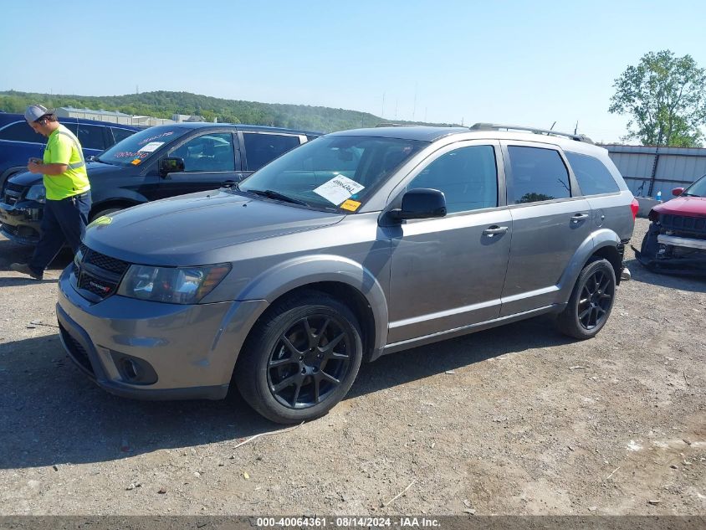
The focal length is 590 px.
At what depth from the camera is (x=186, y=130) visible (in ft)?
23.9

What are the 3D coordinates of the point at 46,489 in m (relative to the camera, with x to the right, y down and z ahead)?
(-1.46, 1.06, 2.82)

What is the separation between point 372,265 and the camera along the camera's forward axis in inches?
145

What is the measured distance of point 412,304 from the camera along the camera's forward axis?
3955 millimetres

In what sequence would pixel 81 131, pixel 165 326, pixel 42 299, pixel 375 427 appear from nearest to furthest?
pixel 165 326 < pixel 375 427 < pixel 42 299 < pixel 81 131

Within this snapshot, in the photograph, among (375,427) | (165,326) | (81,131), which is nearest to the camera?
(165,326)

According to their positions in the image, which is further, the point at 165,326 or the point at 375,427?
the point at 375,427

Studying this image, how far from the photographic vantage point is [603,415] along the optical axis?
13.2 feet

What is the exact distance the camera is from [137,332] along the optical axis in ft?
10.0

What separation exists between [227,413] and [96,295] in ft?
3.44

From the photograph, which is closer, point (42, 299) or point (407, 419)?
point (407, 419)

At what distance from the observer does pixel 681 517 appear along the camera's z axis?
9.74ft

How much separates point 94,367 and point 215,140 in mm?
4663

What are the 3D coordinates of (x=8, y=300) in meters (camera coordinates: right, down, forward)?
(-3.22, 0.33, 5.55)

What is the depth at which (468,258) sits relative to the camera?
165 inches

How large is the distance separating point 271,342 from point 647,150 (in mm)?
26864

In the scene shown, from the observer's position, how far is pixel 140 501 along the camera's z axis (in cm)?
278

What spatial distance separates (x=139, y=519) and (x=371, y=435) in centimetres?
139

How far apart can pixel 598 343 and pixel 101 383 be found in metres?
4.28

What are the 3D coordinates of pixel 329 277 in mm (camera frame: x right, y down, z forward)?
(-139, 73, 3469)

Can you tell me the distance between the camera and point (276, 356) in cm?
342

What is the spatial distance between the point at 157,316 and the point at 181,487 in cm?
85
